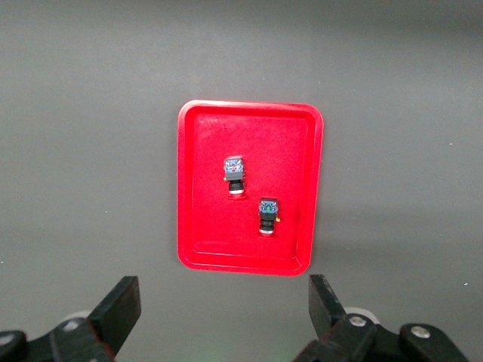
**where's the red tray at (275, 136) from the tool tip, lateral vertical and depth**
7.1 centimetres right, then 11.9 centimetres up, then 40.6 centimetres forward

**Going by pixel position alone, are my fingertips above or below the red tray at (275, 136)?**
below

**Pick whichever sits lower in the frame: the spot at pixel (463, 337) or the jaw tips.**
the spot at pixel (463, 337)

